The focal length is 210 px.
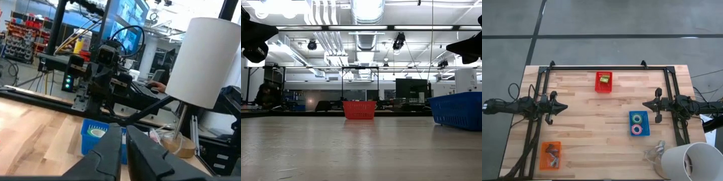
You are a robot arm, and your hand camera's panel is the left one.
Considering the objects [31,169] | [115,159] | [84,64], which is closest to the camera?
[115,159]

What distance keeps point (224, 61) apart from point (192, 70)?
0.302ft

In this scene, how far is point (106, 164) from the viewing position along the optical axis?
64 mm

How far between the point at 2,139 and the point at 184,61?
1.783ft

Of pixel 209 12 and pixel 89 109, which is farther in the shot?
pixel 209 12

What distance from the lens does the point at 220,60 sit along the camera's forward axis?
2.017ft

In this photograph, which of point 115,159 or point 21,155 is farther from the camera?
point 21,155

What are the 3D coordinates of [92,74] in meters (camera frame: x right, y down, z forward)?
(-0.080, -0.046, 0.570)

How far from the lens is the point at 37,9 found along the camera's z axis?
3.91 meters

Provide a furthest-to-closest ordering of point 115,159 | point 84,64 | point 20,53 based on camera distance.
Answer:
point 20,53
point 84,64
point 115,159

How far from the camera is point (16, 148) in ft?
1.39

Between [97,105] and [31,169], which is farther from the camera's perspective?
[97,105]

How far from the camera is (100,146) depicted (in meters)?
0.08

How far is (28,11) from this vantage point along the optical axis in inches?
154.50

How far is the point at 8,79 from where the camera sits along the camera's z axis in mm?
3140

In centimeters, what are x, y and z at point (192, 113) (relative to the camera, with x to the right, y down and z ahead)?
(26.6, 8.6, 78.2)

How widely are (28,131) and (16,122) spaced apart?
2.46 inches

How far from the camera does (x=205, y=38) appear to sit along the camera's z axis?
606 mm

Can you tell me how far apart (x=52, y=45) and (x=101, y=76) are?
1.884 feet

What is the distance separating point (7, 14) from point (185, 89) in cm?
444.5

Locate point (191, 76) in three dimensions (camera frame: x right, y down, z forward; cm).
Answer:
(21.2, -4.1, 63.3)

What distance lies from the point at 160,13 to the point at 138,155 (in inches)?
182.11

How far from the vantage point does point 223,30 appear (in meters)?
0.59
